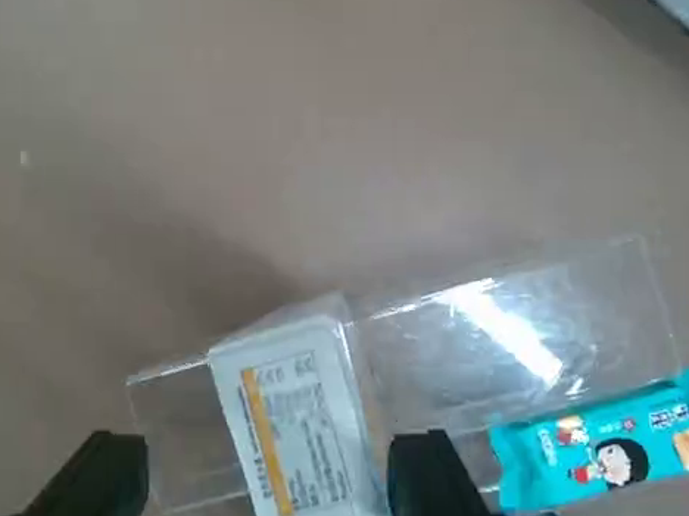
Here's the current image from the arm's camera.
Which has the lower depth value, the cookies at (301, 449) or the point at (635, 137)? -> The nearer to the camera, of the cookies at (301, 449) and the point at (635, 137), is the cookies at (301, 449).
distance camera the point at (183, 28) -> The scene depth at the point at (183, 28) is 45 centimetres.
which one closer to camera, the point at (195, 410) or the point at (11, 147)? -> Checking the point at (195, 410) against the point at (11, 147), the one with less depth is the point at (195, 410).
How far is the cookies at (301, 449) from the point at (583, 275)? -> The segment joining the cookies at (301, 449) and the point at (583, 275) has a length of 21 centimetres.
Out of the point at (583, 275) and the point at (122, 166), which is closer in? -> Between the point at (583, 275) and the point at (122, 166), the one closer to the camera is the point at (583, 275).
At what distance from the camera does the point at (464, 274) appear? -> From where the picture was taken, the point at (464, 274) is about 45 centimetres away.
From the point at (635, 137), how far is the point at (195, 410)? -> Going straight from the point at (635, 137) to the point at (195, 410) covers 38 centimetres.
